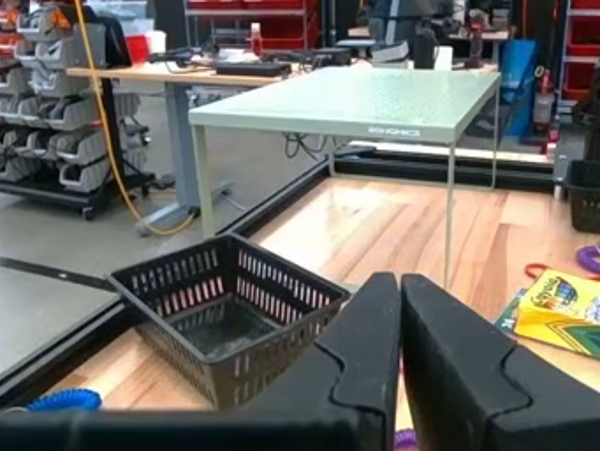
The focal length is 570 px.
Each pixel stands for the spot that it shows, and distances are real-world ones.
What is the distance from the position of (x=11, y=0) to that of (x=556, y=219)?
2.905 metres

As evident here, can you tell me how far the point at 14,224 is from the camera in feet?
9.677

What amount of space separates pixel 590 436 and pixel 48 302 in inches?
93.25

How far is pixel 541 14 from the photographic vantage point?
356.1 cm

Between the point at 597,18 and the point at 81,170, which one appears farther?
the point at 597,18

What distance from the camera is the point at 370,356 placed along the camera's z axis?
72 millimetres

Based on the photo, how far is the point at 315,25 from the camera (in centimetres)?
443.9

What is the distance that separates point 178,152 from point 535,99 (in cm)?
226.2

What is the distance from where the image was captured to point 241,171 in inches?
128.51

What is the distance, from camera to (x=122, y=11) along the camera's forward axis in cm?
253.4

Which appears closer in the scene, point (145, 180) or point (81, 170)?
point (81, 170)

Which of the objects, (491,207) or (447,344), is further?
(491,207)

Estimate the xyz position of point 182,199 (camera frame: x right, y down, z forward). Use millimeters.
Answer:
(-589, -131, 2943)

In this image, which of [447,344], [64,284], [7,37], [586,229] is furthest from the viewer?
[7,37]

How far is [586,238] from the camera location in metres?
0.573

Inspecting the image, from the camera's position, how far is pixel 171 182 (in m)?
3.236

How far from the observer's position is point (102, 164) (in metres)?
2.917

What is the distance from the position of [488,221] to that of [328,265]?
20.4 centimetres

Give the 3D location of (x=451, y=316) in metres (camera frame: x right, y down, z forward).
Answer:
(0.022, 0.013, 0.083)

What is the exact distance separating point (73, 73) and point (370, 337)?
2.743 m

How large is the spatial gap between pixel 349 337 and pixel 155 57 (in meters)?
2.657

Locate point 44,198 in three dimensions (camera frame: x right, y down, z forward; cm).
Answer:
(-126.4, -13.9, 294.9)

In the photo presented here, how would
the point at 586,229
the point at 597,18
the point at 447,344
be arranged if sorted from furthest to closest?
the point at 597,18
the point at 586,229
the point at 447,344
